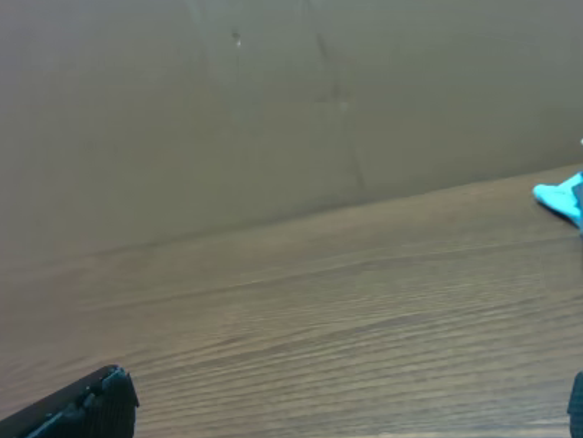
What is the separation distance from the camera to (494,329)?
348 mm

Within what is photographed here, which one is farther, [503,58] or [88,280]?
[88,280]

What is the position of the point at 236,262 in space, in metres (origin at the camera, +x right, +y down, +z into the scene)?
(-0.067, 0.056, 0.605)

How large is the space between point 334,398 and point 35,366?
358 mm

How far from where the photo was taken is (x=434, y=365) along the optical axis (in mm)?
337

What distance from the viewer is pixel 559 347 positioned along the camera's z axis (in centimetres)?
30.8

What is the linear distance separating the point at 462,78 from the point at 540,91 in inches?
3.80

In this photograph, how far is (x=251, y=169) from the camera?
0.665 meters

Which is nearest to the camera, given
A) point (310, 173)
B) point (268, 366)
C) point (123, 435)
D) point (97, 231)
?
point (123, 435)

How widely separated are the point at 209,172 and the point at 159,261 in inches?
5.68

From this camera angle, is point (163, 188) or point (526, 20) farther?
point (163, 188)

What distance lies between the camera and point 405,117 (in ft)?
1.931

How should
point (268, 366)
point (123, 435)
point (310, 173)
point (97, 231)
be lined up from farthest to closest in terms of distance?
point (97, 231), point (310, 173), point (268, 366), point (123, 435)

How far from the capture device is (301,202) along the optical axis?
26.45 inches

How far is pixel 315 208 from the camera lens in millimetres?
672

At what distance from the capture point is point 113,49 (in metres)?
0.628

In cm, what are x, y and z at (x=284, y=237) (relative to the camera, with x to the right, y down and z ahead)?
(-0.7, 2.4, 62.7)

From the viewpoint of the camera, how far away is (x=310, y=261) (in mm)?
546

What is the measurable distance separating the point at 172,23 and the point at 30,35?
0.625 feet

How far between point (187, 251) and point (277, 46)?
308 mm

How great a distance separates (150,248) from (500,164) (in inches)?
20.64

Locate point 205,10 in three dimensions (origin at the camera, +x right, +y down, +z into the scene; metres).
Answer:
(-0.102, -0.252, 0.582)

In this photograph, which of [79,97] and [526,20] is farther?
[79,97]
